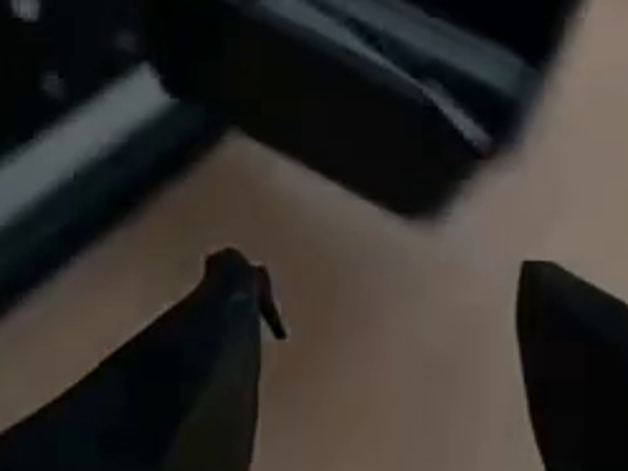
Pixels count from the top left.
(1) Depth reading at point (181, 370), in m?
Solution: about 0.074 m
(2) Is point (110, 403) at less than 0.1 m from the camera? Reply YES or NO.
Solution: YES
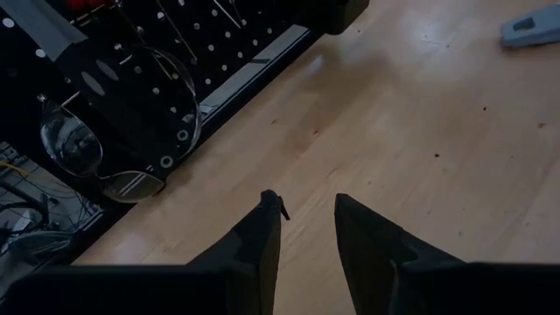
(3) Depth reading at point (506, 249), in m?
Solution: about 0.150 m
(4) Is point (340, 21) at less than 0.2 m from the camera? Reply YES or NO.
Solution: NO
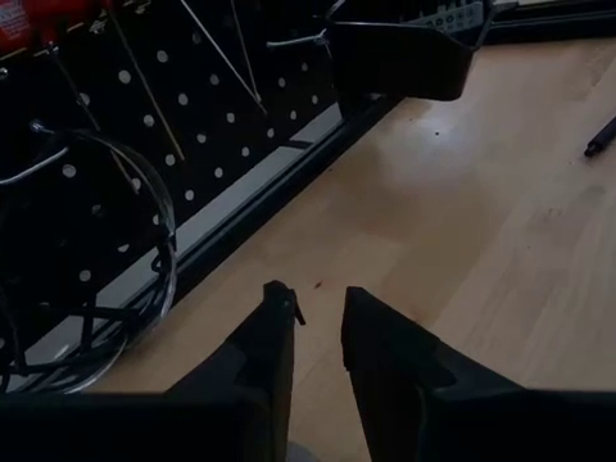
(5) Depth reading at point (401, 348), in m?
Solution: about 0.072 m
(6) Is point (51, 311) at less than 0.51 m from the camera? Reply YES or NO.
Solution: YES
